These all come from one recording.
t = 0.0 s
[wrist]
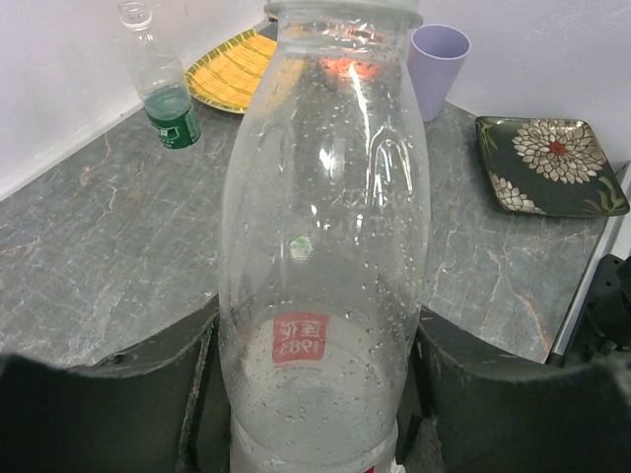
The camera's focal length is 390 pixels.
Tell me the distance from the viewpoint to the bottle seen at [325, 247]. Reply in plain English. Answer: The camera is 7.7 cm from the bottle seen at [325, 247].
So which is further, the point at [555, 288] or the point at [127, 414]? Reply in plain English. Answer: The more distant is the point at [555, 288].
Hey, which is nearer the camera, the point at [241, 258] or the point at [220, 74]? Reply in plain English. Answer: The point at [241, 258], it seems.
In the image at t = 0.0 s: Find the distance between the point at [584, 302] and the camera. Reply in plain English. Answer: That's 48.0 cm.
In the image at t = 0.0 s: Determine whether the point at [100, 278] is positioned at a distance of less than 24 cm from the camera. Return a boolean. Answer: False
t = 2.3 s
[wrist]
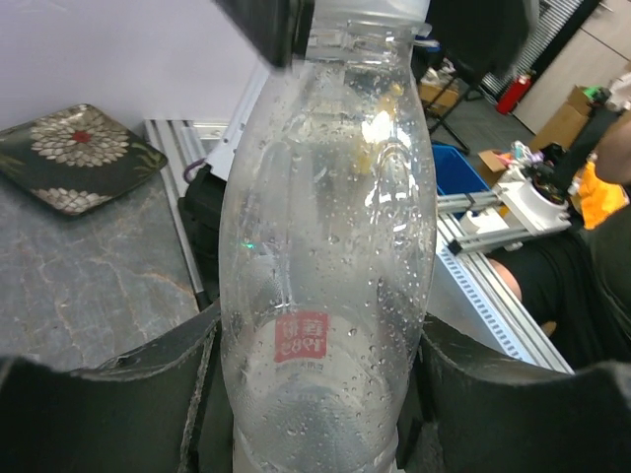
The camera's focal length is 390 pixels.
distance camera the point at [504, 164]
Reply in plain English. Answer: Depth: 241.1 cm.
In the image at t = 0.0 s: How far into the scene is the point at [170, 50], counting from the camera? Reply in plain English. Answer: Roughly 44.9 cm.
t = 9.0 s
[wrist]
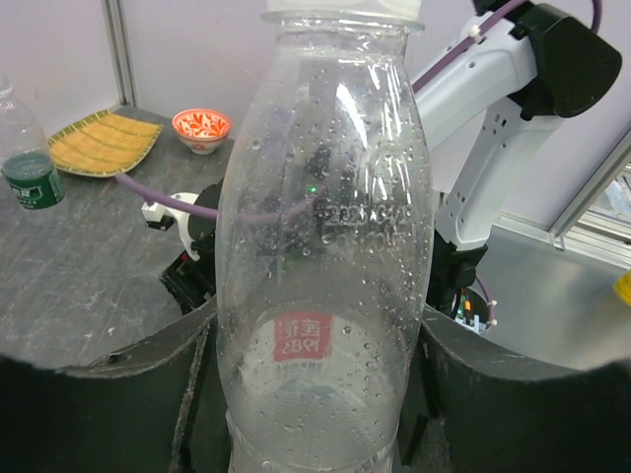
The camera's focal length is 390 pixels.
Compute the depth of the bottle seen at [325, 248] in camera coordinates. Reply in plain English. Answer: Depth: 7.5 cm.
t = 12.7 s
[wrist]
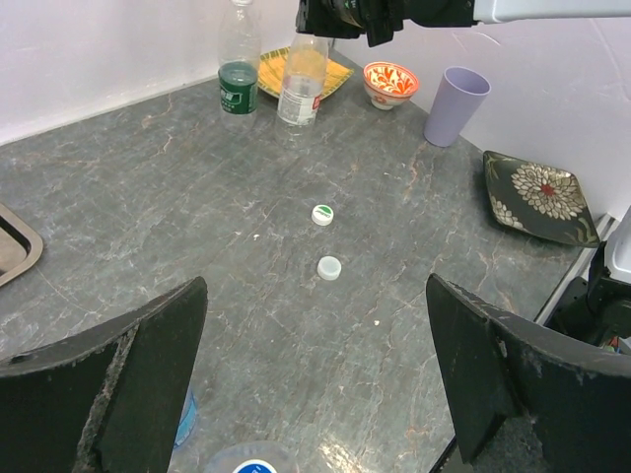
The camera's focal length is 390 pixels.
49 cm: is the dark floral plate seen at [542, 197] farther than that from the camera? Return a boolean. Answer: True
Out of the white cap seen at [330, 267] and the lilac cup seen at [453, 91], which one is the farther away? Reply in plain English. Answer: I'd go with the lilac cup.
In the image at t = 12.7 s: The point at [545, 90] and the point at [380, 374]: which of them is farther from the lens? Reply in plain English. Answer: the point at [545, 90]
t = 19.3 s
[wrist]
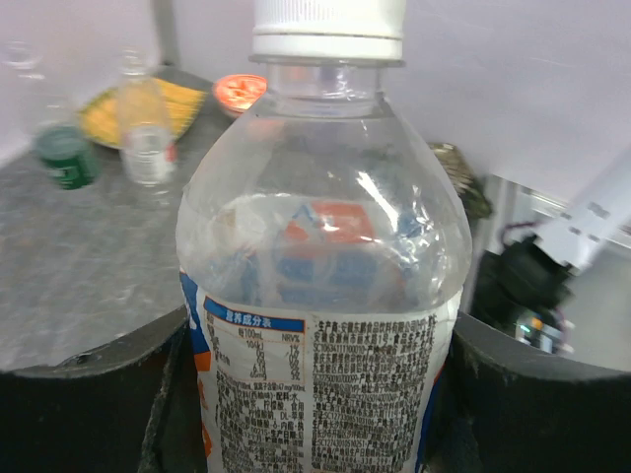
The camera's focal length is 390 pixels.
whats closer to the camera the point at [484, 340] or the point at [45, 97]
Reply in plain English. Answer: The point at [484, 340] is in front.
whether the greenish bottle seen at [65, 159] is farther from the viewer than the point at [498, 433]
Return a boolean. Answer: True
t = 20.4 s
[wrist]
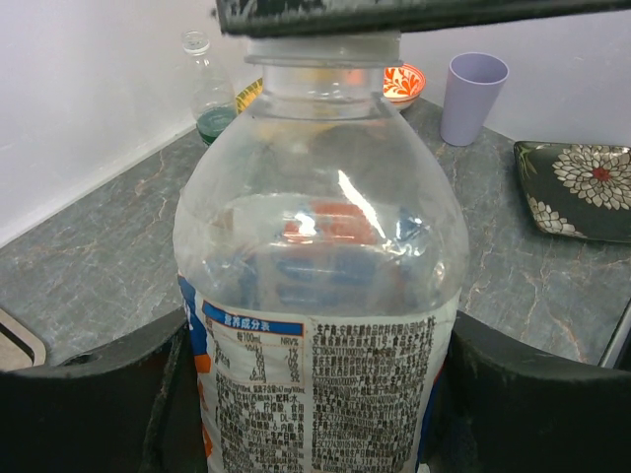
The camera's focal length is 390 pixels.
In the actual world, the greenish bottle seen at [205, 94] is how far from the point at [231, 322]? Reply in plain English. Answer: They're about 49.0 cm apart.
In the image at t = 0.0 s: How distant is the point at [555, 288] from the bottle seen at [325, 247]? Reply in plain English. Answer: About 52.1 cm.
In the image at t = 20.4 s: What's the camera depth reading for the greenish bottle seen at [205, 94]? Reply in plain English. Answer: I'd estimate 49.9 cm.
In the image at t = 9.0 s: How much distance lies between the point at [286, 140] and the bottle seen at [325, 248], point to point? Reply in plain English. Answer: Roughly 2.2 cm in a straight line.
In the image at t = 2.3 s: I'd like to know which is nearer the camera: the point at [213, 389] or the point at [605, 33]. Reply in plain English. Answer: The point at [213, 389] is closer.
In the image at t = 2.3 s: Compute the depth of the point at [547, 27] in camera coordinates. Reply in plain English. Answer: The depth is 329.2 cm.
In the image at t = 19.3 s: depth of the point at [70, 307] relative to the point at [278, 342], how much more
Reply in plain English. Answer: Close to 38.9 cm.
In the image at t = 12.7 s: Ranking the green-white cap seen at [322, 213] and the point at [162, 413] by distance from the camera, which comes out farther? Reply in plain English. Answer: I think the green-white cap seen at [322, 213].
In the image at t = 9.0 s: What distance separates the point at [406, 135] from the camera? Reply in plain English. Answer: The camera is 7.8 cm from the point at [406, 135].
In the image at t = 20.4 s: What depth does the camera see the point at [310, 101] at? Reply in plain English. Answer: Close to 8.1 cm.
